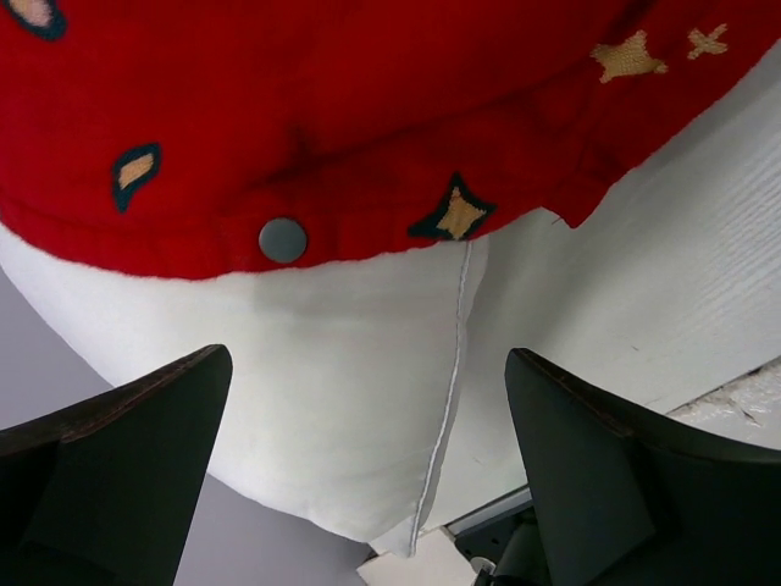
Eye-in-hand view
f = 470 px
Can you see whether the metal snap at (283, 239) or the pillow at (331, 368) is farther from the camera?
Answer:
Looks like the pillow.
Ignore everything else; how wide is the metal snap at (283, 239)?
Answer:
About 1.4 centimeters across.
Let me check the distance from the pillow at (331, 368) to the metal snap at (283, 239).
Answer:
It comes to 6.6 centimeters.
